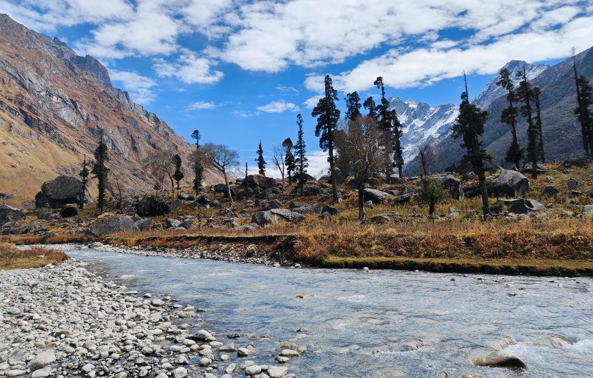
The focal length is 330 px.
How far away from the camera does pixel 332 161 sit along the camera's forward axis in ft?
176

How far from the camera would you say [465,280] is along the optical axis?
1531 cm

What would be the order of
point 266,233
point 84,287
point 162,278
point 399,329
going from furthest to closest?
point 266,233
point 162,278
point 84,287
point 399,329

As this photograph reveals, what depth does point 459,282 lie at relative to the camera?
14766 mm

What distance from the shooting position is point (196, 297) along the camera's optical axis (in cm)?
1412

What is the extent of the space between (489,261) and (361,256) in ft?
24.3

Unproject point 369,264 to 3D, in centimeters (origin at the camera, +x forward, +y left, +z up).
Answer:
(2023, -449, -464)

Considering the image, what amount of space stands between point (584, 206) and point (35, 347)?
122ft

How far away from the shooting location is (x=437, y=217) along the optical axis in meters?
31.3

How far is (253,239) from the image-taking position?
30.3m

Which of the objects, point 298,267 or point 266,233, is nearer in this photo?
point 298,267

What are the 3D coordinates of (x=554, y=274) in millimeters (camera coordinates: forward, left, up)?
(15438, -12063, -4016)

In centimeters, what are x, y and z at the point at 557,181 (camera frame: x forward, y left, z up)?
(4231, -3341, 96)

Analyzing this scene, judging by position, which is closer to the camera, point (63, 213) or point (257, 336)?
point (257, 336)

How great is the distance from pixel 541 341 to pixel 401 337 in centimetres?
316

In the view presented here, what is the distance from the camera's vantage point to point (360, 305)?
11.6 m

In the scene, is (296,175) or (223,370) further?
(296,175)

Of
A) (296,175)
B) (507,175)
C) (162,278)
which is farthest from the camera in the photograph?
(296,175)

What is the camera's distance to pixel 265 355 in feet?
24.7

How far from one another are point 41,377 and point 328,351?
583cm

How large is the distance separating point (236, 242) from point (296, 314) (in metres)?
21.5

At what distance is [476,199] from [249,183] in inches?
2023

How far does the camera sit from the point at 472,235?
2022 cm
